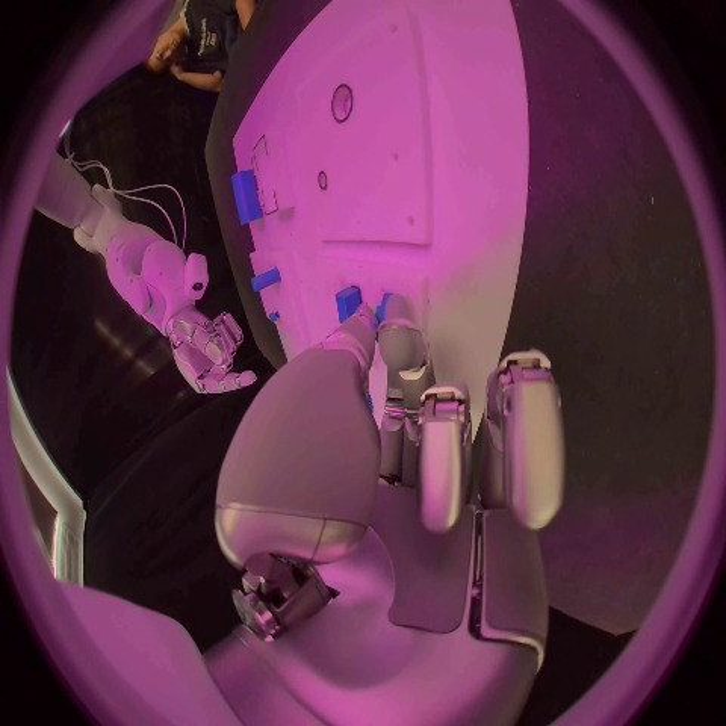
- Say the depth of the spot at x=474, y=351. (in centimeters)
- 12.1 centimeters
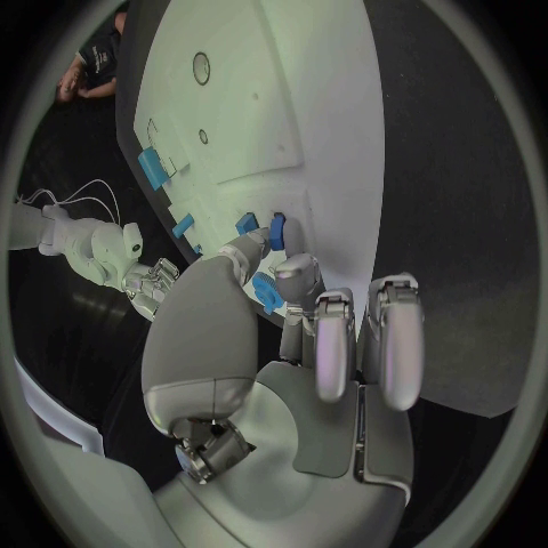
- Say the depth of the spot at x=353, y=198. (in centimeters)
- 8.9 centimeters
